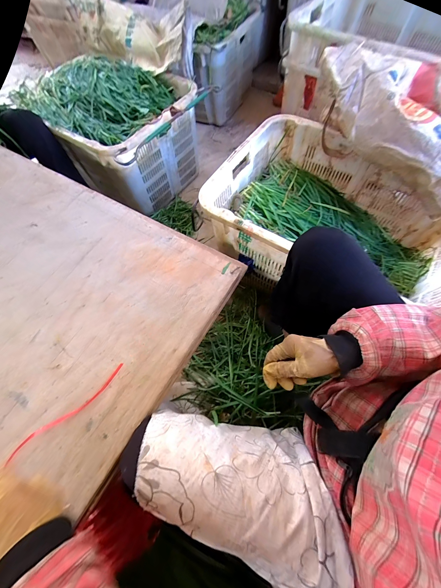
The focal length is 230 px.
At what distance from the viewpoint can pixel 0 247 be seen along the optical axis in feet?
1.729

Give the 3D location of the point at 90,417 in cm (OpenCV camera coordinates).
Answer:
(-21.1, 20.1, 37.6)

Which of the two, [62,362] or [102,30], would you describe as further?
[102,30]

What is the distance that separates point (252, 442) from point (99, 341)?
320 millimetres

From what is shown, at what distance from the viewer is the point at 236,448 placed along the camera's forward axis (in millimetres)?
353

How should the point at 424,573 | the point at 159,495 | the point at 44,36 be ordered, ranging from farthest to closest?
the point at 44,36 > the point at 159,495 > the point at 424,573

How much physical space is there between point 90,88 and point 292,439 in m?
1.246

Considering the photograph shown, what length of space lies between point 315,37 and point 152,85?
1.896 feet

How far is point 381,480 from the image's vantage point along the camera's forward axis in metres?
0.234

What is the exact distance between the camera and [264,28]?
1.134 meters

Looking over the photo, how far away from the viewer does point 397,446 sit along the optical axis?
21.8 cm

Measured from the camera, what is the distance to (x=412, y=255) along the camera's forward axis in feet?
2.535

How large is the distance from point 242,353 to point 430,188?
25.03 inches

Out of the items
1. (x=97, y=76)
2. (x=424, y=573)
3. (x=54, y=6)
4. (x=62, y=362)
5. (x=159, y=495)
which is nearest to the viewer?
(x=424, y=573)

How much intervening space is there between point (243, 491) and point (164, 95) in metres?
1.199

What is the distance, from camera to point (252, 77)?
1.322 metres

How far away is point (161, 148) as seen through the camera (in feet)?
2.803

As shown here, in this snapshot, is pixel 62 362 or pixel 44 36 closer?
pixel 62 362

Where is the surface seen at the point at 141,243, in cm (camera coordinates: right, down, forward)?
(-17.6, -11.3, 51.4)

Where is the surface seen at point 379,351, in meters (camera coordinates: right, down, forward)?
(0.216, 0.077, 0.314)

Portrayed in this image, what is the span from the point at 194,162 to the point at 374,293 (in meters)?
0.943

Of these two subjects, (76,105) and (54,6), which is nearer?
(76,105)

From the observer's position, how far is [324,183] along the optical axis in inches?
30.77
